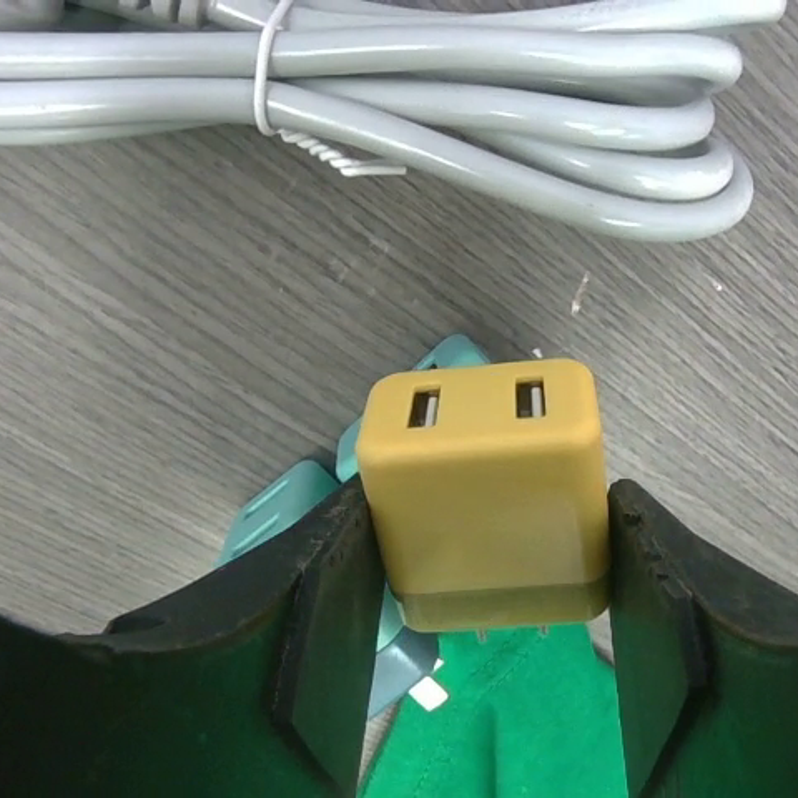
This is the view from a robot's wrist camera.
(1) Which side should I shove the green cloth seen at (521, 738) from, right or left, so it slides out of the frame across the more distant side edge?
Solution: Right
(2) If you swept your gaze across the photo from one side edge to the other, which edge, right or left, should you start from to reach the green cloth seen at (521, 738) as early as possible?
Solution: Right
